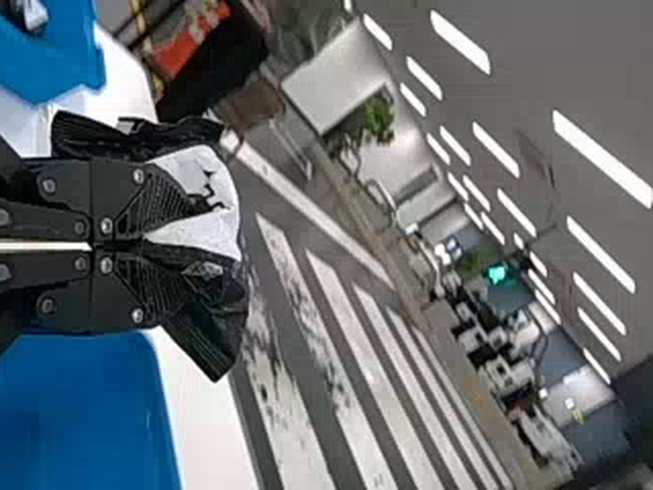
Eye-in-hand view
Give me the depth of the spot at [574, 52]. It's about 133.2 in away.
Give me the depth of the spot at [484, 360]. It's about 269.8 in away.
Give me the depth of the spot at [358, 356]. It's about 138.1 in away.
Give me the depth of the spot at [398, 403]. It's about 142.0 in away.
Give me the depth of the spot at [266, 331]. It's about 95.9 in away.
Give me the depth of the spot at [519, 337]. It's about 266.2 in away.
